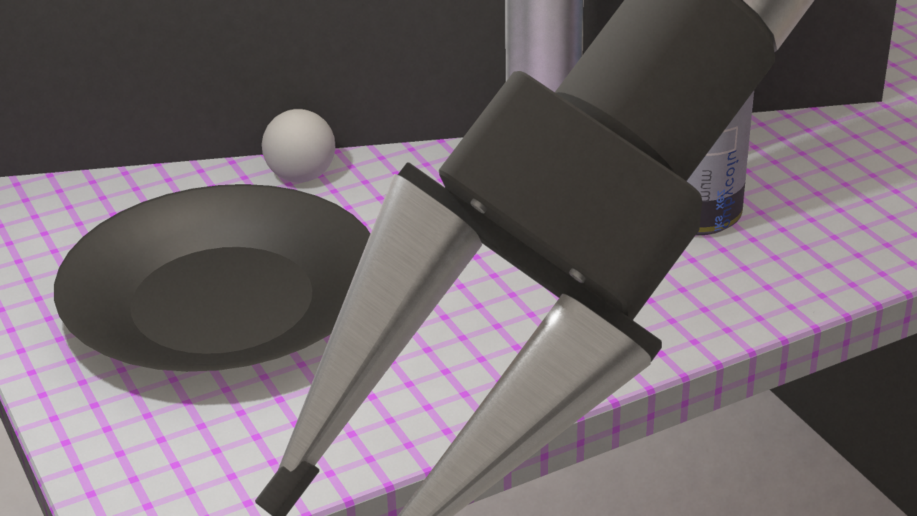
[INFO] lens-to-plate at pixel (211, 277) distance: 0.86m
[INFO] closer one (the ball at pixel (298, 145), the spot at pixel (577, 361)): the spot at pixel (577, 361)
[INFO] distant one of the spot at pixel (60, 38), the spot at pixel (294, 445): the spot at pixel (60, 38)
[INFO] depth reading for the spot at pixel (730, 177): 0.87m
